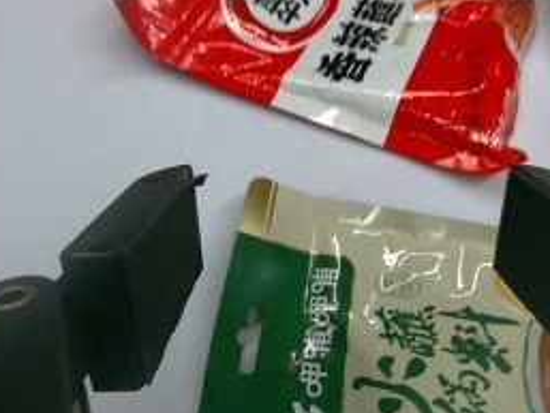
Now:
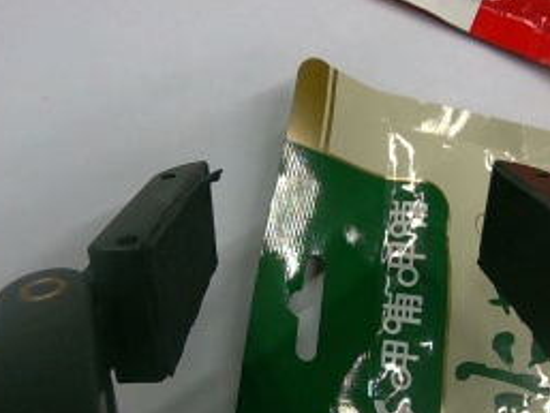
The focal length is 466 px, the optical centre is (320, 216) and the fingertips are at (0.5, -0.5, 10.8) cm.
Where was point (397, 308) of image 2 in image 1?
[313, 341]
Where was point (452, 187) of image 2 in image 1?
[359, 259]
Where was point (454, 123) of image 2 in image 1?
[367, 214]
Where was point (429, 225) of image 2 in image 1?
[339, 285]
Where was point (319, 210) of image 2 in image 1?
[262, 276]
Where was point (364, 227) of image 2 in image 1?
[293, 287]
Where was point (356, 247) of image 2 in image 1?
[286, 300]
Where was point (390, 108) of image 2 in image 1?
[317, 206]
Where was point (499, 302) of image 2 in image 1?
[386, 336]
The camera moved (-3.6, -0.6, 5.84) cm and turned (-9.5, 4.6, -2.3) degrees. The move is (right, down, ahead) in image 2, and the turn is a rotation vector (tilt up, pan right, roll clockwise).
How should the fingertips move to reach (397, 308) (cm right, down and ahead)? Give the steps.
Match in image 1: (313, 341)
Lens distortion: small
With the camera's turn undone = (313, 341) rotated by (9.5, -4.6, 2.3) degrees = (273, 260)
Shift in x = 273 - 397 = -124 px
Pixels from centre = 273 - 320 = -47 px
Depth = (focal length · move right - pixels from centre · move ahead) / shift = (466 · (-3.6) - (-47) · 5.84) / (-124) = (-1677.6 - (-274.48)) / (-124) = -1403.12 / (-124) = 11.3 cm
Right of the camera = (x - centre x) · depth / focal length = (397 - 320) · 11.3 / 466 = 1.9 cm
Down from the camera = (y - centre y) · depth / focal length = (308 - 216) · 11.3 / 466 = 2.2 cm
From the fingertips = (right, down, depth) - fingertips = (1.9, 2.2, 11.3) - (0.5, -0.5, 10.8) = (1.4, 2.7, 0.5) cm
Between the fingers? no
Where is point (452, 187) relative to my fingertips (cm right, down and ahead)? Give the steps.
Match in image 1: (359, 259)
Lens distortion: small
With the camera's turn undone = (359, 259) rotated by (9.5, -4.6, 2.3) degrees = (321, 182)
Shift in x = 321 - 452 = -131 px
Pixels from centre = 321 - 320 = 1 px
Depth = (focal length · move right - pixels from centre · move ahead) / shift = (466 · (-3.6) - 1 · 5.84) / (-131) = (-1677.6 - 5.84) / (-131) = -1683.44 / (-131) = 12.9 cm
Right of the camera = (x - centre x) · depth / focal length = (452 - 320) · 12.9 / 466 = 3.7 cm
Down from the camera = (y - centre y) · depth / focal length = (187 - 216) · 12.9 / 466 = -0.8 cm
From the fingertips = (right, down, depth) - fingertips = (3.7, -0.8, 12.9) - (0.5, -0.5, 10.8) = (3.2, -0.3, 2.1) cm
Between the fingers? no
